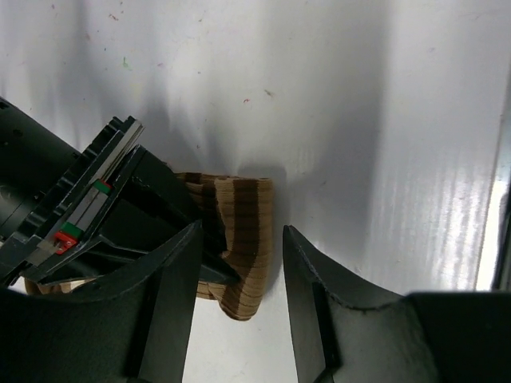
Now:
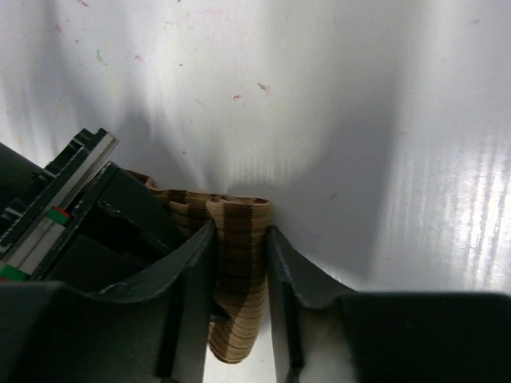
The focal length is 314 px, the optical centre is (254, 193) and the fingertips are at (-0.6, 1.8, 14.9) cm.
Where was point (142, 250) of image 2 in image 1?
[169, 216]
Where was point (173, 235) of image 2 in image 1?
[191, 209]
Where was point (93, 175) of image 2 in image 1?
[124, 155]
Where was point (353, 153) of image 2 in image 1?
[343, 149]
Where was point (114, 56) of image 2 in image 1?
[139, 63]
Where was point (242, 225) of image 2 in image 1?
[250, 197]
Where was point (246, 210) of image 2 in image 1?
[253, 184]
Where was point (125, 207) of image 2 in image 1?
[153, 182]
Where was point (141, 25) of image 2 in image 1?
[165, 39]
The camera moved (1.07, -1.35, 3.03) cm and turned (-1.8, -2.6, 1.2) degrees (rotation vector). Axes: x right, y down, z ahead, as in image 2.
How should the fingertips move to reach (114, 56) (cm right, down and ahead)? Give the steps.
Same point in image 1: (139, 63)
Lens distortion: small
Without the rotation = (139, 63) rotated by (1.8, 2.6, -1.2) degrees = (151, 56)
Parallax in x = 151 - 114 = 37 px
Pixels from centre = 151 - 254 = -103 px
Depth = (focal length · move right - pixels from centre · move ahead) / parallax = (314 · 1.07 - (-103) · 3.03) / 37 = (335.98 - (-312.09)) / 37 = 648.07 / 37 = 17.5 cm
Right of the camera ≈ -7.9 cm
Down from the camera ≈ -7.8 cm
Offset = (right, down, depth) - fingertips = (-7.9, -7.8, 17.5) - (-0.6, 1.8, 14.9) = (-7.3, -9.6, 2.6) cm
Between the fingers? no
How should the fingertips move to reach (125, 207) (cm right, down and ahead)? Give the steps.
Same point in image 1: (153, 182)
Lens distortion: small
Without the rotation = (153, 182) rotated by (1.8, 2.6, -1.2) degrees = (168, 174)
Parallax in x = 168 - 125 = 43 px
Pixels from centre = 168 - 254 = -86 px
Depth = (focal length · move right - pixels from centre · move ahead) / parallax = (314 · 1.07 - (-86) · 3.03) / 43 = (335.98 - (-260.58)) / 43 = 596.56 / 43 = 13.9 cm
Right of the camera = (x - centre x) · depth / focal length = (125 - 254) · 13.9 / 314 = -5.7 cm
Down from the camera = (y - centre y) · depth / focal length = (207 - 193) · 13.9 / 314 = 0.6 cm
Offset = (right, down, depth) - fingertips = (-5.7, 0.6, 13.9) - (-0.6, 1.8, 14.9) = (-5.1, -1.2, -1.0) cm
Between the fingers? no
